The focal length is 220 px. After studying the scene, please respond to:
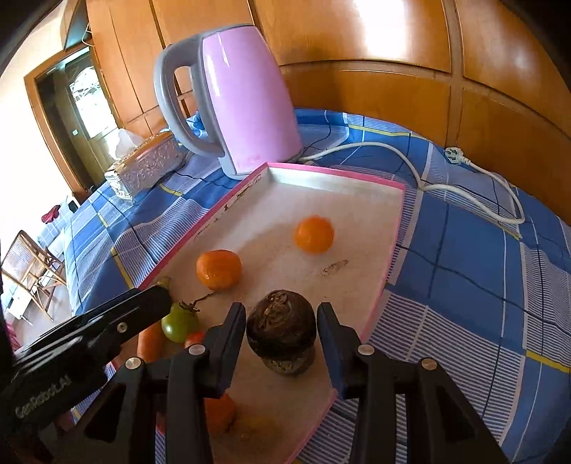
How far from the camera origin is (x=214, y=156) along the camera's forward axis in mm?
291

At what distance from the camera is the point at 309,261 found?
0.20 m

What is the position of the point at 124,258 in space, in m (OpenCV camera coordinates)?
(-0.217, 0.015, 0.250)

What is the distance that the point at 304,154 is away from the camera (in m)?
0.34

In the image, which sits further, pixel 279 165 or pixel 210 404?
pixel 279 165

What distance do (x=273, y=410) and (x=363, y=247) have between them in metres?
0.16

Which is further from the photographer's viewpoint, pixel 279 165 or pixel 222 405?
pixel 279 165

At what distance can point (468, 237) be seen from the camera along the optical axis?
0.17m

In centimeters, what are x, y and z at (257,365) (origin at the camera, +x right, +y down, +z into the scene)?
(-1.7, 8.6, 14.3)

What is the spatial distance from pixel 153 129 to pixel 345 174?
998 millimetres

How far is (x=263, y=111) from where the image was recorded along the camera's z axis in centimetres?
25.5

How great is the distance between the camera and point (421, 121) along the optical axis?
0.29 metres

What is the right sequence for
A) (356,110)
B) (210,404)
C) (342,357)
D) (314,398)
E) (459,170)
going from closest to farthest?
(342,357), (210,404), (314,398), (459,170), (356,110)

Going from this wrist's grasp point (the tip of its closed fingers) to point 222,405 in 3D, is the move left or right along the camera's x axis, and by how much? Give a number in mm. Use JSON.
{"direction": "left", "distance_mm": 35}

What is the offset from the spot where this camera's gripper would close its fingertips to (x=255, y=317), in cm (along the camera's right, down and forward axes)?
(-1.3, -0.2, -2.4)

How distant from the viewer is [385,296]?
0.16 metres

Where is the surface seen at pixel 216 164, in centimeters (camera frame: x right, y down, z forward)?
(-12.7, -16.9, 40.4)

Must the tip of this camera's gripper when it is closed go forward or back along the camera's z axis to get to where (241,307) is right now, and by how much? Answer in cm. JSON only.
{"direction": "back", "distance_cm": 2.0}

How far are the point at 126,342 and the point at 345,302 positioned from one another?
0.21m

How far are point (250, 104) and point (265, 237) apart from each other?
7.13 inches

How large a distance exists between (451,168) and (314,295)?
1.052 ft

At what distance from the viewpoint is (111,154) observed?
1.156 ft

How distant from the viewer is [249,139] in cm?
27.6

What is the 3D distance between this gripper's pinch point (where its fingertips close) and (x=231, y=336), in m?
0.05

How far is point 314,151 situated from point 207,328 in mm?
318

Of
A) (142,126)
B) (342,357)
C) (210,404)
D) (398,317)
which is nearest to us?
(342,357)

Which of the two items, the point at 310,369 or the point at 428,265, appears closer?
the point at 310,369
